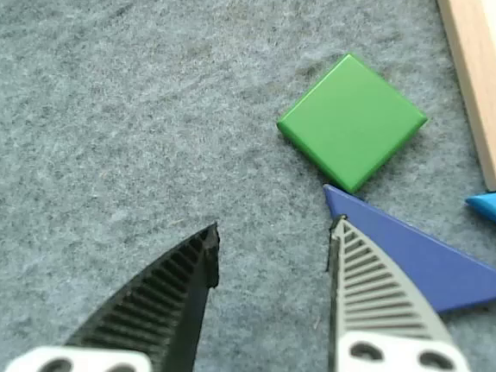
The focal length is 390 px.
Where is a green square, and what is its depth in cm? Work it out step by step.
Location: (352, 120)
Edges: (312, 161), (388, 84)
Span in the image = √((388 - 312)² + (161 - 84)²) = 108 px
Real span ≈ 3.5 cm
Distance from the camera = focal length · real span / span in the image = 390 · 3.5 / 108 = 12.6 cm
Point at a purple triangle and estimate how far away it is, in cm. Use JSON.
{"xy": [453, 280], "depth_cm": 11.6}
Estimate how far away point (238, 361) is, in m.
0.134
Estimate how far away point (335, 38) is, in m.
0.144
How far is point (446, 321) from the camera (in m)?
0.122
